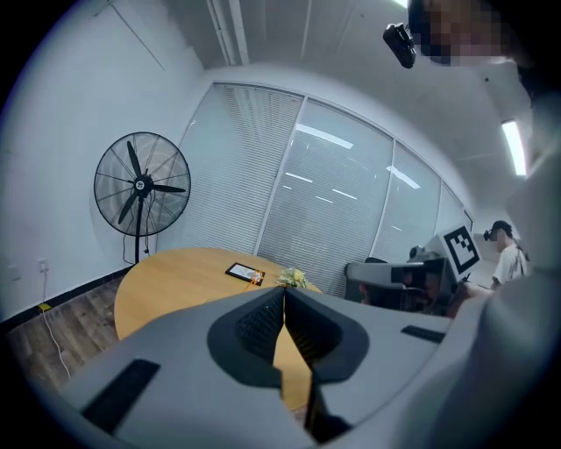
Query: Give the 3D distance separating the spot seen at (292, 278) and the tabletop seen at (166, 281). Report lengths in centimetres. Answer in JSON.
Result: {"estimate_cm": 61.8}
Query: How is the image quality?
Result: It's a brightly lit wide-angle view with strong fisheye distortion, dark corners and some softness.
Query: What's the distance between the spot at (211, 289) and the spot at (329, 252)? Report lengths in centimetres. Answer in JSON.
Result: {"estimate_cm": 100.8}
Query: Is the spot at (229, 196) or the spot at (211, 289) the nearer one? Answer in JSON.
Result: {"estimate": "spot at (211, 289)"}
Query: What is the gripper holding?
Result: Nothing that can be seen
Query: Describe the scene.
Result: A gripper with dark jaws points toward a rounded wooden table with a few small items on it, in a white-walled room. A black fan stands on the left, and glass panels with blinds run along the back. On the right are a black-and-white square marker and a person in a white shirt wearing something dark on their head, and part of another person shows at the top right.
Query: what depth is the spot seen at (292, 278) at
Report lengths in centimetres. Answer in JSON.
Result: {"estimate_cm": 73.1}
